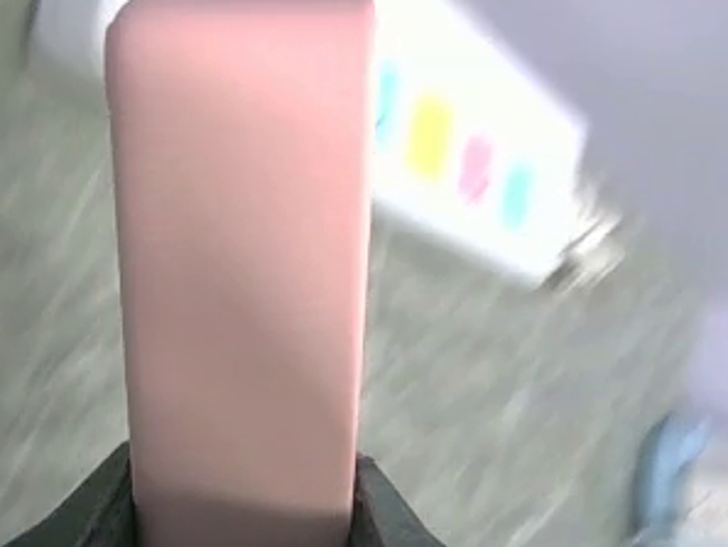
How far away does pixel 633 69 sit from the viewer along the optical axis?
461 mm

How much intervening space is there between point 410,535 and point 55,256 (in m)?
0.180

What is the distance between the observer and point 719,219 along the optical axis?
0.650 metres

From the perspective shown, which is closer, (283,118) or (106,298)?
(283,118)

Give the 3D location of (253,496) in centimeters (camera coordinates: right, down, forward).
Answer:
(-1.3, 2.7, 11.3)

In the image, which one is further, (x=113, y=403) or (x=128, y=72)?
(x=113, y=403)

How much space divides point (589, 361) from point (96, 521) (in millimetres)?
569

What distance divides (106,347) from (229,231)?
0.617ft

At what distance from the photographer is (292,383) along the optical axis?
10.9 cm

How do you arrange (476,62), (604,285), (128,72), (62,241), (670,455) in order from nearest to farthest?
(128,72) → (62,241) → (476,62) → (604,285) → (670,455)

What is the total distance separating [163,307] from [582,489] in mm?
608

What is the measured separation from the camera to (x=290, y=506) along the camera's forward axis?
0.376 ft

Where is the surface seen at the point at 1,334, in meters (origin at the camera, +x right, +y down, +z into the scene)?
(-0.096, 0.016, 0.246)

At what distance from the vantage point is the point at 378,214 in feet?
1.302

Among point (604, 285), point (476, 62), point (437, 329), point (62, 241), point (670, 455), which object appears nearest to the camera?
point (62, 241)

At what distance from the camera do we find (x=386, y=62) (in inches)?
13.05

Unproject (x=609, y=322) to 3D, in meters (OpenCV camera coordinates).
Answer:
(0.166, 0.035, 0.667)

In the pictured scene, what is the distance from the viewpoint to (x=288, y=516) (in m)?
0.115

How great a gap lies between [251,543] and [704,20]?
0.353 metres

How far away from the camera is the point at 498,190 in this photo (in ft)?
1.372

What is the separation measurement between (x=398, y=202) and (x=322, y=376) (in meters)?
0.244

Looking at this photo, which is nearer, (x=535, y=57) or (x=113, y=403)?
(x=113, y=403)

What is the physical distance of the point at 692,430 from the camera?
0.802 meters
